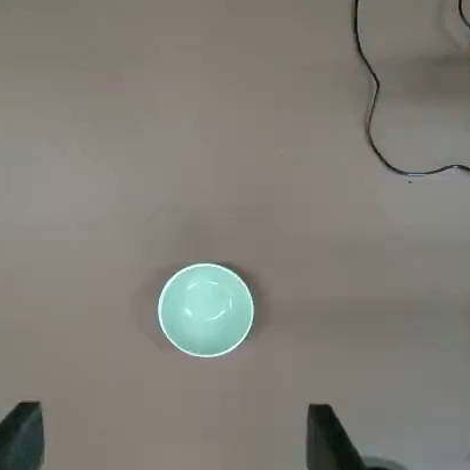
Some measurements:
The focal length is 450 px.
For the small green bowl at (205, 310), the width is 0.125 metres.
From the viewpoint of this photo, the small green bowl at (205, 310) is 0.612 metres away.
